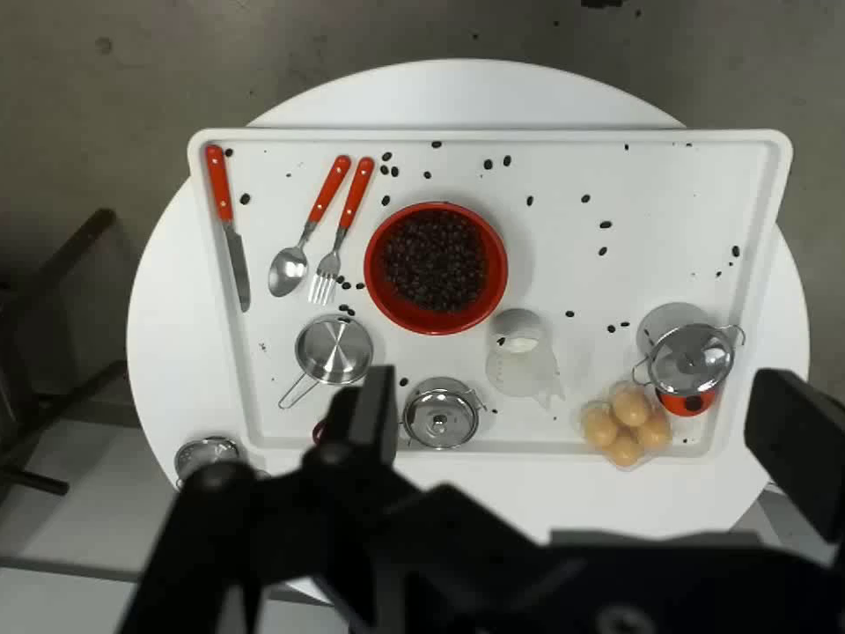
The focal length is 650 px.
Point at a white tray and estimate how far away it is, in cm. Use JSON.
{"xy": [491, 140], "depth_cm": 70.6}
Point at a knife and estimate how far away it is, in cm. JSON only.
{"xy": [238, 263], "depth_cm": 80.1}
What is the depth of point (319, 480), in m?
0.110
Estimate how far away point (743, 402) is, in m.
0.861
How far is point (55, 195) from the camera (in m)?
1.654
